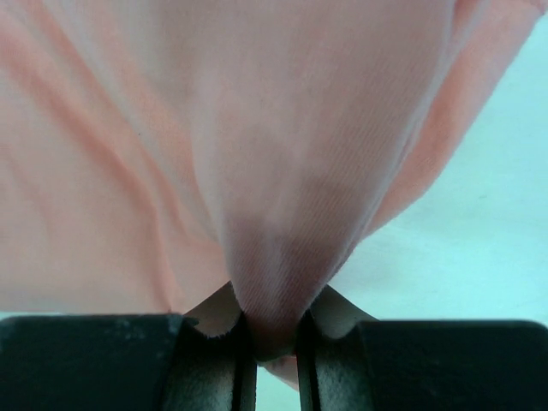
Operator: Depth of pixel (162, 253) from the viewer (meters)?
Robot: Approximately 0.172m.
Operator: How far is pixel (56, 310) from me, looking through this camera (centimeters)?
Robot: Approximately 18.2cm.
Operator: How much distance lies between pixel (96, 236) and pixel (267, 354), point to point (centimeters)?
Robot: Approximately 11.6cm.
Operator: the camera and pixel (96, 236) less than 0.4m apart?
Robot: Yes.
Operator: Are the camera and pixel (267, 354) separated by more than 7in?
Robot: No.
